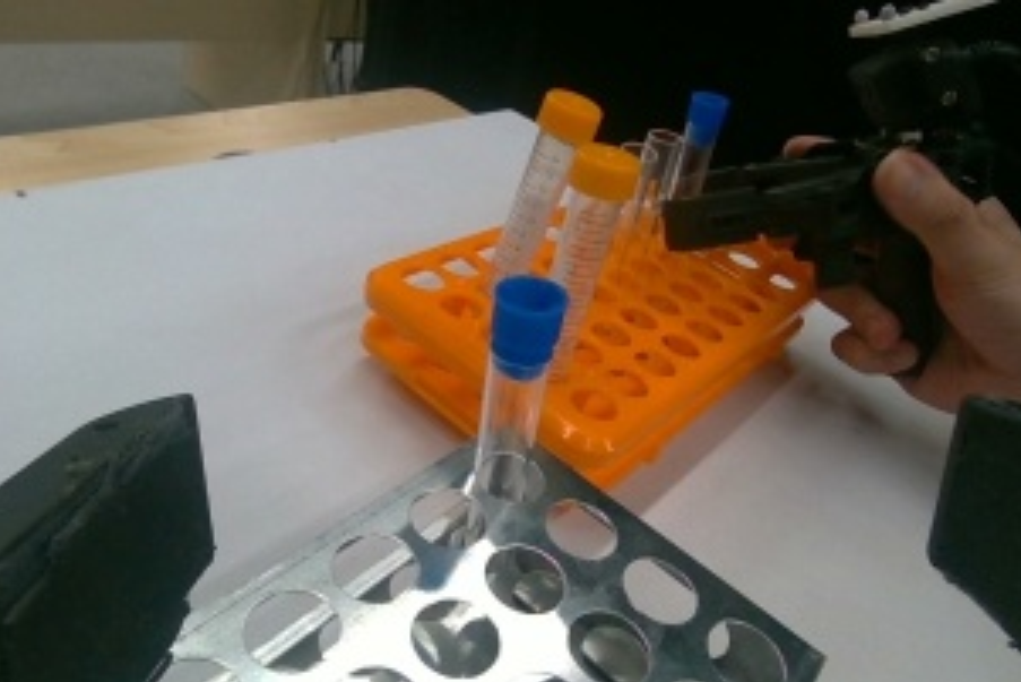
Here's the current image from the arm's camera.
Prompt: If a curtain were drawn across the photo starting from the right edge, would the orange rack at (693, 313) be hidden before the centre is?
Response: Yes

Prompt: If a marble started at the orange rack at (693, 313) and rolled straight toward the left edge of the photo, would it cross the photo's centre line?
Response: Yes

